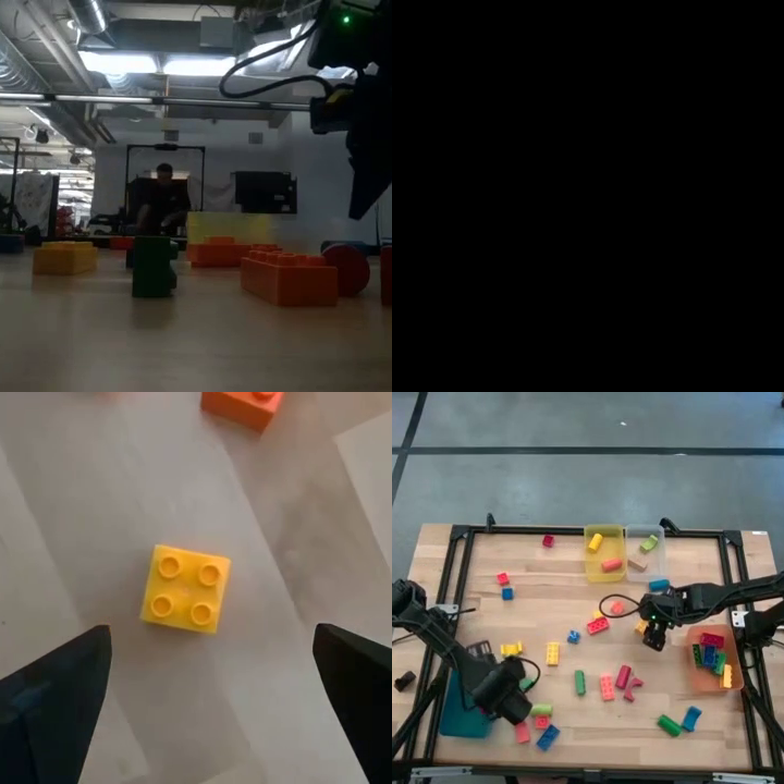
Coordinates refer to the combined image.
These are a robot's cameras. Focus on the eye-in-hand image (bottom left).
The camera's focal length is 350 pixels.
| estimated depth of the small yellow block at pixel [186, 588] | 14.4 cm |
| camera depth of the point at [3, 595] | 15.9 cm |
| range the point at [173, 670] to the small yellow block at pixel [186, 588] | 4.4 cm |
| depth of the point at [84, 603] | 16.1 cm |
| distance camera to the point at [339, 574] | 16.8 cm |
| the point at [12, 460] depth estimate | 15.7 cm |
